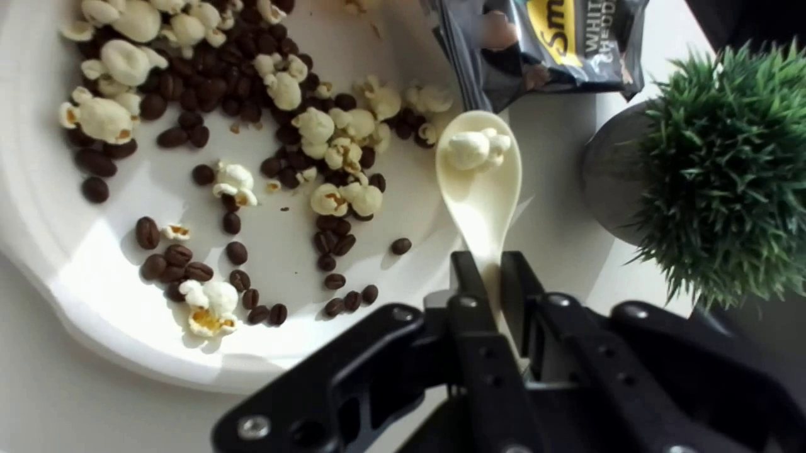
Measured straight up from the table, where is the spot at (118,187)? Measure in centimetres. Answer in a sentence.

Its height is 0.0 cm.

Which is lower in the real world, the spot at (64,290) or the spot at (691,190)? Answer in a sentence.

The spot at (64,290) is lower.

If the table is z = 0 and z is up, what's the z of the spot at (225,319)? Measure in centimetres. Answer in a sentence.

Its height is 1.6 cm.

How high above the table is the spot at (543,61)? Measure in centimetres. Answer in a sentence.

It's 4.1 cm up.

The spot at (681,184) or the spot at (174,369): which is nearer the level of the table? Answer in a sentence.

The spot at (174,369) is lower.

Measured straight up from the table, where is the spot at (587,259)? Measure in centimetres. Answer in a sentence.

It's 0.0 cm up.

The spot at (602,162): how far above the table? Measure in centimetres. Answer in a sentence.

Its height is 2.6 cm.

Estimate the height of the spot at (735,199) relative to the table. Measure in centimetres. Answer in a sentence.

Its height is 10.2 cm.

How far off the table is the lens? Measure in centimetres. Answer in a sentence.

It's 21.1 cm up.

